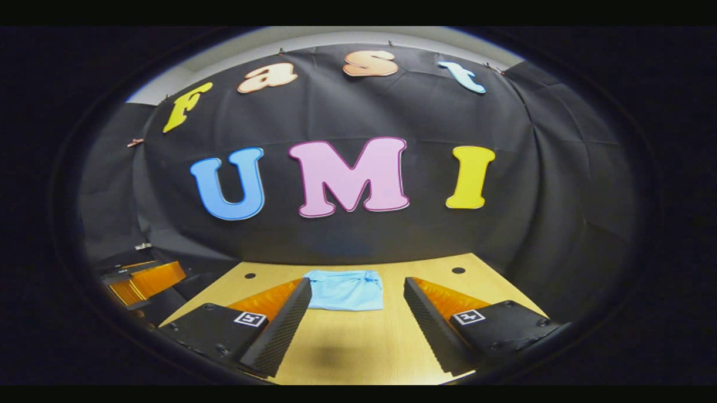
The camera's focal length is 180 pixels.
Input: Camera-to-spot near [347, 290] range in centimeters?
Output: 56.2 cm
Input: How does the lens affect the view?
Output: fisheye distortion with dark edges
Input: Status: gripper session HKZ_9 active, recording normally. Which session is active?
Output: HKZ_9
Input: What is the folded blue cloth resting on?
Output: the wooden table
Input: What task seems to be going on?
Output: The gripper seems to be folding or handling a piece of blue clothing.
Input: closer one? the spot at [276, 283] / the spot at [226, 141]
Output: the spot at [226, 141]
